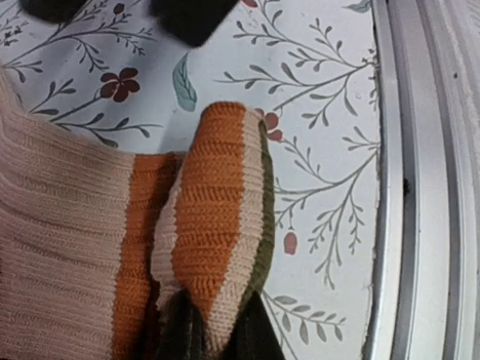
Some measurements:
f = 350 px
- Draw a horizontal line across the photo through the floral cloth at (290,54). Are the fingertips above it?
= no
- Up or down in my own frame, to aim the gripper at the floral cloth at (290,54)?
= up
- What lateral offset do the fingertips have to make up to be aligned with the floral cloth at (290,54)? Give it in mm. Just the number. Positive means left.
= -35
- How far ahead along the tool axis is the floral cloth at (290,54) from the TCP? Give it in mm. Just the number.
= 106
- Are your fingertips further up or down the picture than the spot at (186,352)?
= up
